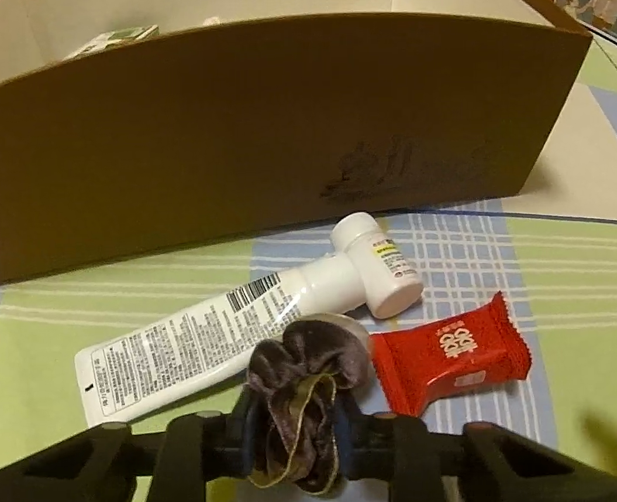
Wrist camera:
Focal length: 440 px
Q: Who's farther from the camera here, the surface at (x=561, y=167) or the surface at (x=249, y=43)?
A: surface at (x=561, y=167)
Q: Depth to the surface at (x=17, y=119), please. Answer in centimeters. Just the number.
A: 13.7
Q: Is the surface at (x=374, y=386) farther from the camera than the surface at (x=541, y=248)? (Y/N)
A: N
Q: I'm checking: the surface at (x=526, y=441) further than 5 cm from the camera? (Y/N)
A: Y
Q: What's the depth of the surface at (x=2, y=296) in this frame (centimeters)? Just the number.
A: 20.8
Q: I want to know how far the surface at (x=17, y=119) is from the surface at (x=249, y=43). Answer in centimeters. Just the number.
A: 9.4
